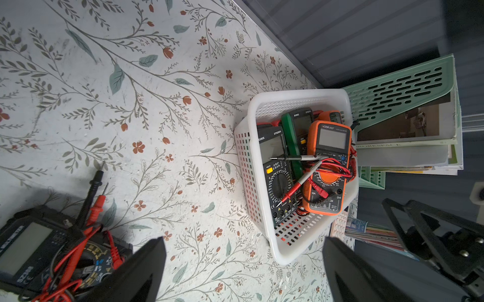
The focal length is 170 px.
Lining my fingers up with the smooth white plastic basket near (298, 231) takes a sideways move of 107 millimetres to the right.
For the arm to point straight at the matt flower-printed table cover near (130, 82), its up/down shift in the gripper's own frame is 61 millimetres up.
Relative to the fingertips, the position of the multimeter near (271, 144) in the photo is higher.
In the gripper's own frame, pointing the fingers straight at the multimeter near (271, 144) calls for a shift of 55 millimetres to the right and 44 millimetres down.
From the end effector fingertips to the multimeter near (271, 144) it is 236 millimetres.
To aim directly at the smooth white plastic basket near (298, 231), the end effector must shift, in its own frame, down.
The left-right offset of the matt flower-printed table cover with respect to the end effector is 159 millimetres to the left.
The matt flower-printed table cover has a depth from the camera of 242 millimetres.
